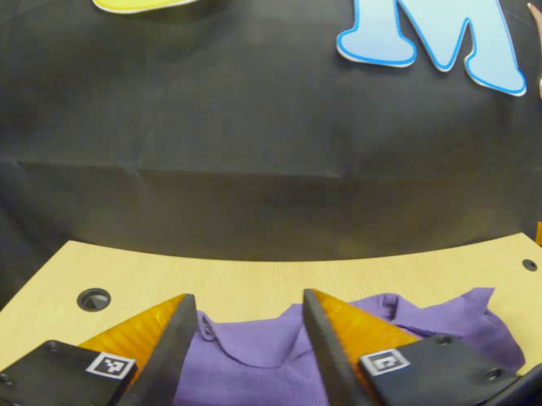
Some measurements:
how far is it the black booth wall seen at (247,147) to the spot at (209,24)
[centimetres] approximately 21.8 centimetres
Find the depth of the pale wooden table seen at (247,278). [centimetres] approximately 42.2 centimetres
Estimate the camera's range to the black booth wall seen at (247,147). [centimetres] approximately 36.8 centimetres
